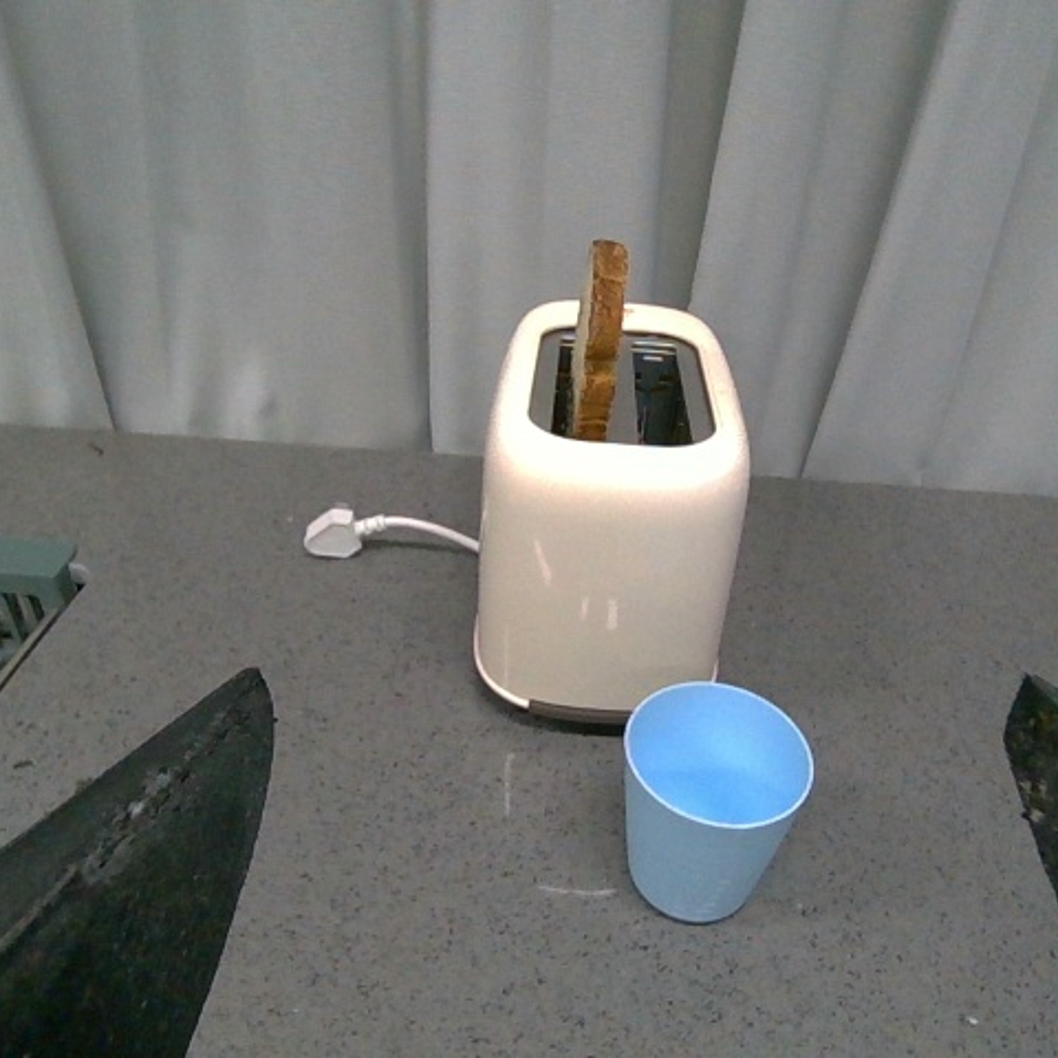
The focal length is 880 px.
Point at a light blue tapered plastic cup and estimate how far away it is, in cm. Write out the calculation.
Pixel: (717, 759)
Opposite edges: (718, 684), (718, 918)
Size in pixels = 918 - 684 = 234 px
Physical size: about 9.9 cm
Distance = focal length * physical size / size in pixels = 880 * 9.9 / 234 = 37.2 cm
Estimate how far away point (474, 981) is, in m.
0.356
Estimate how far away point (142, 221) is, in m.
0.649
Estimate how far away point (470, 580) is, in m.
0.580
